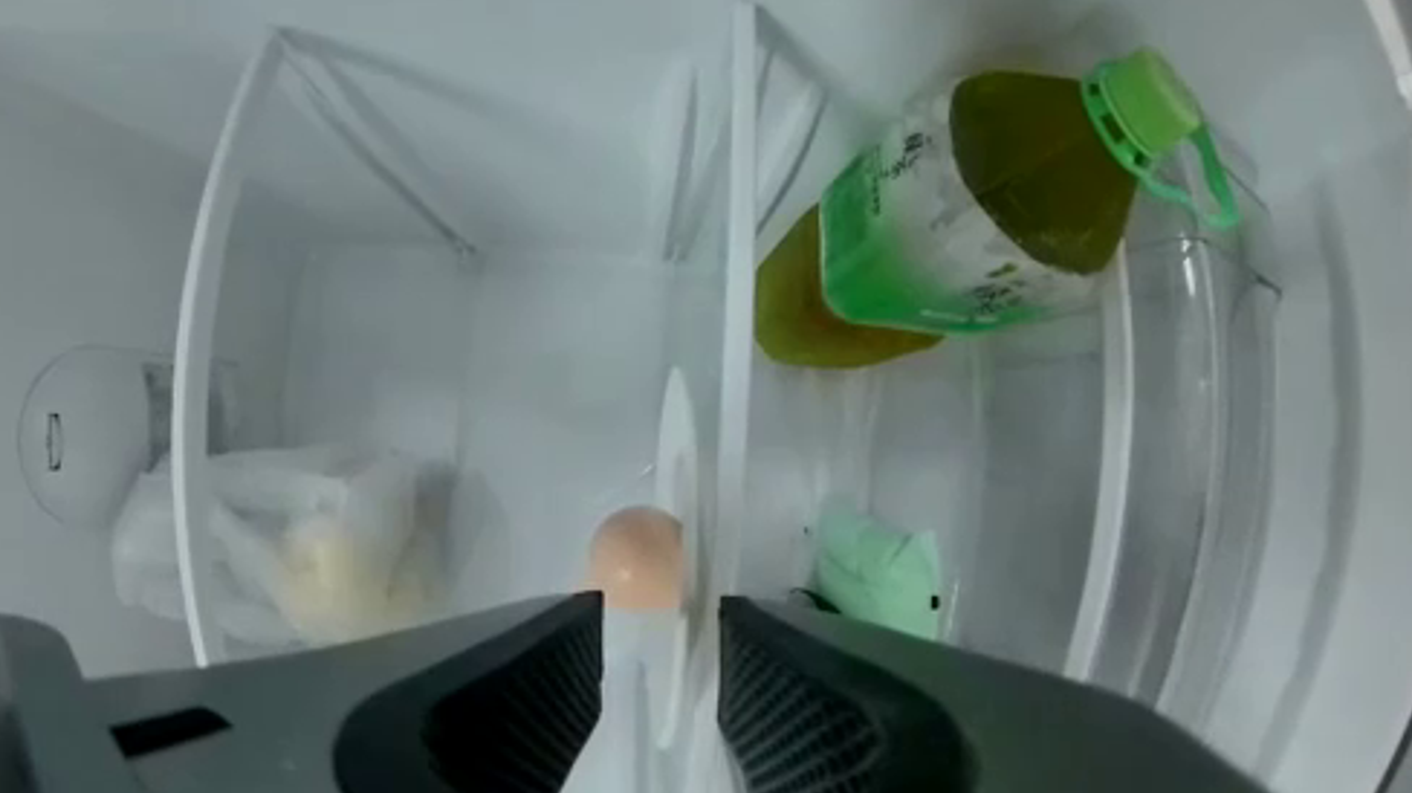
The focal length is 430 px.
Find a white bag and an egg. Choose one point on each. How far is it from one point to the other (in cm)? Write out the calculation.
White bag: pixel (311, 539), depth ~ 23.1 cm
Egg: pixel (640, 557), depth ~ 14.1 cm
Gap across the image ~ 22.9 cm
Depth gap = 23.1 - 14.1 = 9.0 cm
Distance = sqrt(gap across the image**2 + depth gap**2) = sqrt(22.9**2 + 9.0**2) = 24.6 cm
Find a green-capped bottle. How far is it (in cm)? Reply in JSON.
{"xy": [993, 195], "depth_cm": 12.2}
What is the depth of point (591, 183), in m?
0.276
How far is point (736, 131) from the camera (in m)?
0.138
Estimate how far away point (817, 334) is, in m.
0.291
